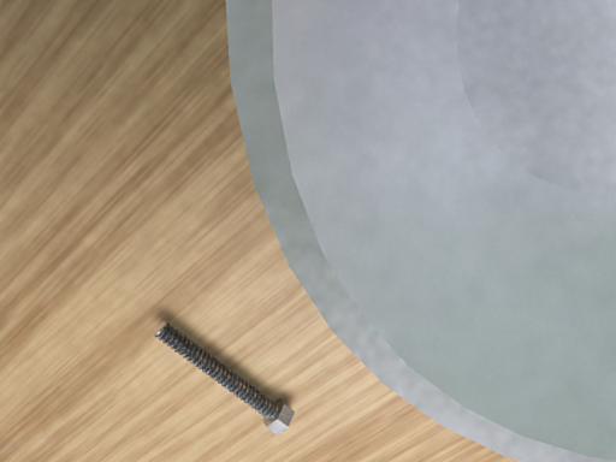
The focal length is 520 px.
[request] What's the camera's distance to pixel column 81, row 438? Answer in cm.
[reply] Approx. 9.5 cm
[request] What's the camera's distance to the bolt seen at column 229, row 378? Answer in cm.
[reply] Approx. 8.3 cm
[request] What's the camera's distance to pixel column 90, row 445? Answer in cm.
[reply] Approx. 9.6 cm
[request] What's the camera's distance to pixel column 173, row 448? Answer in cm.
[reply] Approx. 9.5 cm
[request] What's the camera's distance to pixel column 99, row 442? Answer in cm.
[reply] Approx. 9.5 cm
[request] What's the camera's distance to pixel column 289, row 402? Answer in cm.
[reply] Approx. 8.9 cm
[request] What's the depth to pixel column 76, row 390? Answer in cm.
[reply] Approx. 9.0 cm
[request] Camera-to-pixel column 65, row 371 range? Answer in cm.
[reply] Approx. 8.8 cm
